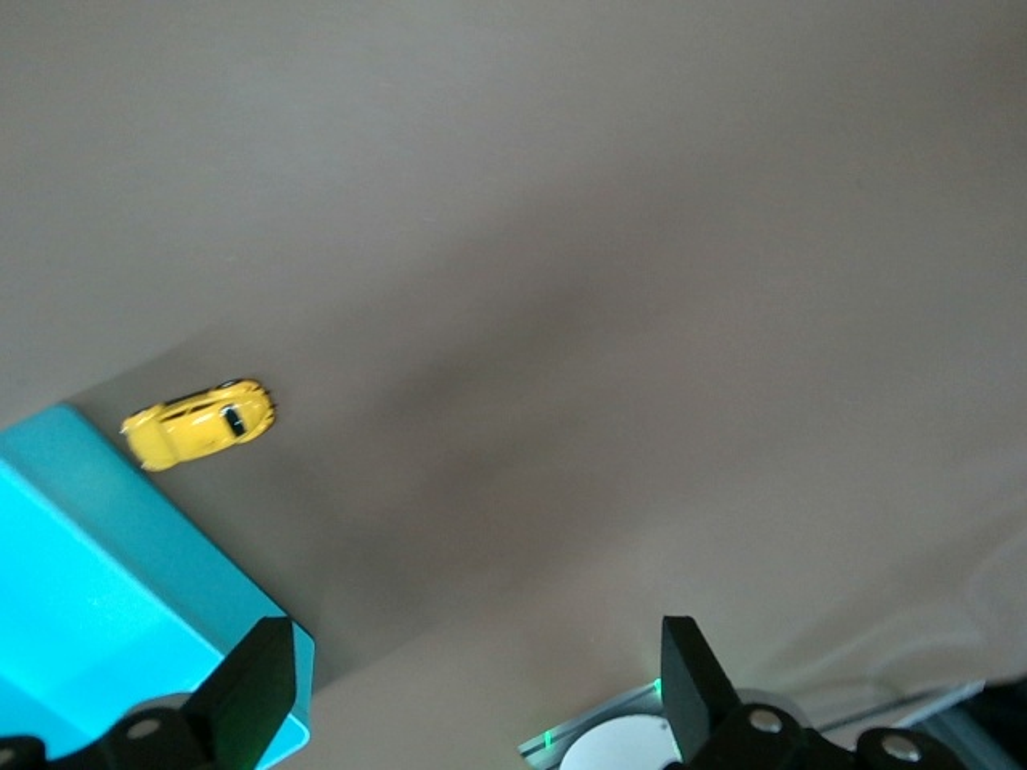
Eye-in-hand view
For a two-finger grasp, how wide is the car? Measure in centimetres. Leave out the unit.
4.7
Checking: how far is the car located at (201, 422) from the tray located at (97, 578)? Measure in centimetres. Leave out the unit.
19.2
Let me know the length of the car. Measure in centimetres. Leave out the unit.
11.0
